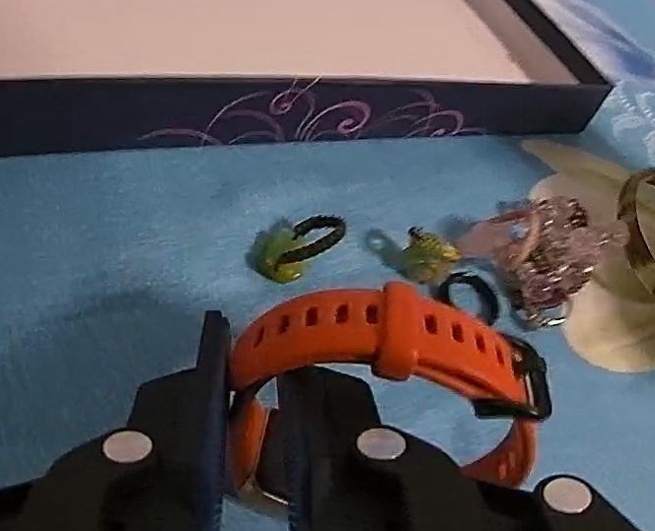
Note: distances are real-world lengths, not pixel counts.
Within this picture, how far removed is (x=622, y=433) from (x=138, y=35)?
238mm

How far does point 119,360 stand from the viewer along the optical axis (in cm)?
14.8

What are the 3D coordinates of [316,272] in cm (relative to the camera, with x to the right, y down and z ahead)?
(-0.3, 0.2, 18.6)

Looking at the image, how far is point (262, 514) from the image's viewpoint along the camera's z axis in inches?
5.43

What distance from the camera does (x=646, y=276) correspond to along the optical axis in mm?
223

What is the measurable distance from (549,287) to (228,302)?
112 millimetres

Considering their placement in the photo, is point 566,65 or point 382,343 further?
point 566,65

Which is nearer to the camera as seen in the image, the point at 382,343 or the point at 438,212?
the point at 382,343

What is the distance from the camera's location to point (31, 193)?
165 mm

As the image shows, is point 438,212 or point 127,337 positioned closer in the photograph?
point 127,337

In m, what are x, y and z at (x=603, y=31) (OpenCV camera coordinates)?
(0.216, -0.169, 0.405)

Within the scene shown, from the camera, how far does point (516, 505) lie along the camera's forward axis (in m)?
0.077

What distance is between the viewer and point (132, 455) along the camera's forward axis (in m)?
0.075

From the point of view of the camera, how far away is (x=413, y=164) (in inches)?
9.16

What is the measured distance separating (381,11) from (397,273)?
16.8cm

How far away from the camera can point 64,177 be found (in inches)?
6.78

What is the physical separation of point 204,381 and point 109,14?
0.629 ft

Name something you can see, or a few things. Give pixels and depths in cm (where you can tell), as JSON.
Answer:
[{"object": "dark blue box", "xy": [244, 123], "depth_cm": 19.8}, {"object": "black ring", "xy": [471, 294]}, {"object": "orange watch", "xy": [393, 337], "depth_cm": 8.9}, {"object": "green ring", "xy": [294, 255]}, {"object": "small charm", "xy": [422, 251], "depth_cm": 19.2}]
